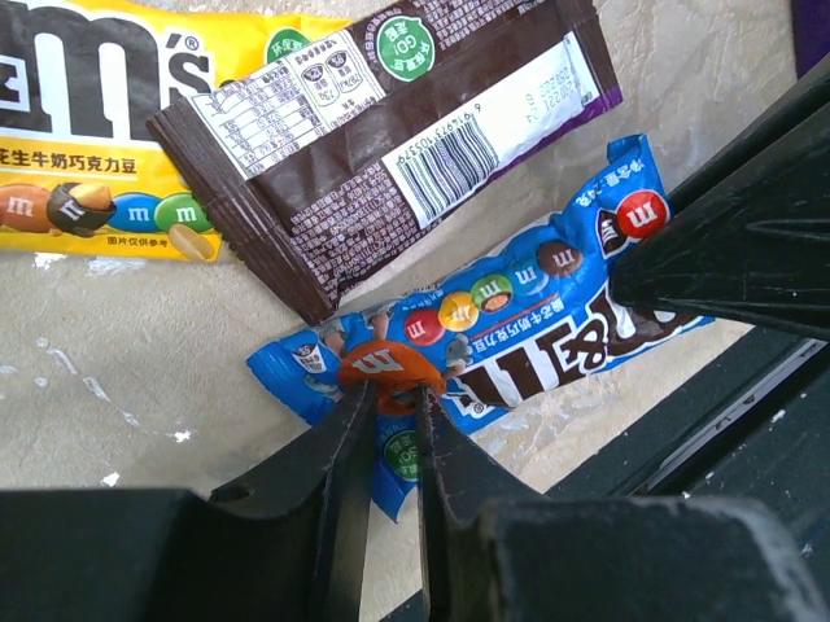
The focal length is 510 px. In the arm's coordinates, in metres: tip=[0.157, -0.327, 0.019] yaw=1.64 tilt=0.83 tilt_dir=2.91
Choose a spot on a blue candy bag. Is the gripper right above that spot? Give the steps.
Blue candy bag: pixel (523, 323)
Where the gripper would land: (395, 398)
Error right in the image: about 0.027 m
Error up in the image: about 0.023 m
Image right, in the arm's axes = (cos(yaw), sin(yaw)) = (cos(1.64), sin(1.64)) = (-0.069, 0.998)
Image up, in the arm's axes = (-sin(yaw), cos(yaw)) = (-0.998, -0.069)
Move = error right * image right + error up * image up = 0.027 * (-0.069, 0.998) + 0.023 * (-0.998, -0.069) = (-0.025, 0.025) m
Target = tip + move = (0.157, -0.327) + (-0.025, 0.025) = (0.132, -0.302) m
Length of the move = sqrt((-0.025)^2 + 0.025^2) = 0.035 m
Lined up (within 0.02 m)? 0.035 >= 0.02, so no
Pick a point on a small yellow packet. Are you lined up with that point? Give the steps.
Small yellow packet: pixel (91, 68)
Where the gripper would land: (395, 398)
Error right in the image: about -0.072 m
Error up in the image: about 0.080 m
Image right, in the arm's axes = (cos(yaw), sin(yaw)) = (cos(1.64), sin(1.64)) = (-0.069, 0.998)
Image up, in the arm's axes = (-sin(yaw), cos(yaw)) = (-0.998, -0.069)
Move = error right * image right + error up * image up = -0.072 * (-0.069, 0.998) + 0.080 * (-0.998, -0.069) = (-0.075, -0.077) m
Target = tip + move = (0.157, -0.327) + (-0.075, -0.077) = (0.082, -0.404) m
Length of the move = sqrt((-0.075)^2 + (-0.077)^2) = 0.107 m
Lined up (within 0.02 m)? 0.107 >= 0.02, so no
